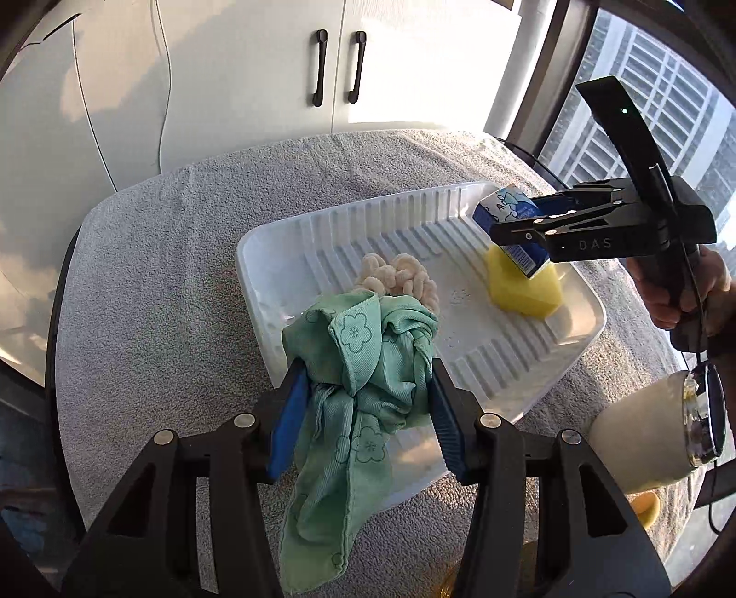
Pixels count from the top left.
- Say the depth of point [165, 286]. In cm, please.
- roughly 19.2 cm
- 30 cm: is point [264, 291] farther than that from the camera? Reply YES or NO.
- NO
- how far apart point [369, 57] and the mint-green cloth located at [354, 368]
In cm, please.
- roughly 46.4 cm
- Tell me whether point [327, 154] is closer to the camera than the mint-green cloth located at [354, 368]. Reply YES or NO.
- NO
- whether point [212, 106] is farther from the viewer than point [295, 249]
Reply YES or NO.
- YES
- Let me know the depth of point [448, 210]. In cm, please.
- roughly 26.9 cm
